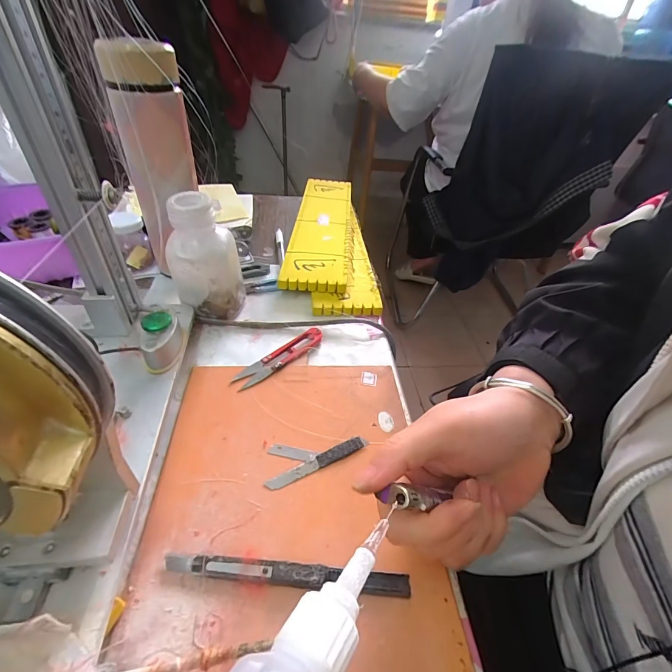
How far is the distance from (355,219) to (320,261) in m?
0.161

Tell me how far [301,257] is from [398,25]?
1652mm

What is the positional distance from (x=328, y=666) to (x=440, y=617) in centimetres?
13.8

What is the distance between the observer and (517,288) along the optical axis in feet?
5.853

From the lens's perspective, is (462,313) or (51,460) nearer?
(51,460)

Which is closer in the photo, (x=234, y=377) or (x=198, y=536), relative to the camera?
(x=198, y=536)

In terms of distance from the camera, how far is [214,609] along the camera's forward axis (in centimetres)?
19.8

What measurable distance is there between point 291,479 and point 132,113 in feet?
1.129

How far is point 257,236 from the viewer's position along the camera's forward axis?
20.96 inches

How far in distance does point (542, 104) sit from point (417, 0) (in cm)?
109.4

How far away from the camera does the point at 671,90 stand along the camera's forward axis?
85.5cm

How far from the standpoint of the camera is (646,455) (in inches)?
6.96

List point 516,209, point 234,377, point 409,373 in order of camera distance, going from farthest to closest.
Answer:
point 409,373 → point 516,209 → point 234,377

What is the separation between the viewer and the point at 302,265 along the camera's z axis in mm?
438

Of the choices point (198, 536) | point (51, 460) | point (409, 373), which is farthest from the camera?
point (409, 373)

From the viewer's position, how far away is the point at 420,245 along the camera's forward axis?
164.7cm

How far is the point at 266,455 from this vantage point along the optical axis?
0.888 feet

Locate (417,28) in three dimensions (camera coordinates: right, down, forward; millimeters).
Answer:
(363, -1375, 1600)

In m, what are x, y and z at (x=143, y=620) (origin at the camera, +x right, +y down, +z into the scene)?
(-0.103, 0.153, 0.192)

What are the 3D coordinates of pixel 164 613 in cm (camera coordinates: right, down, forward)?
(-9.3, 15.2, 19.5)

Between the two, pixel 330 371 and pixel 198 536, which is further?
pixel 330 371

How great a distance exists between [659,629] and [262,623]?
0.634ft

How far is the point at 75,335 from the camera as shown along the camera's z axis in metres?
0.122
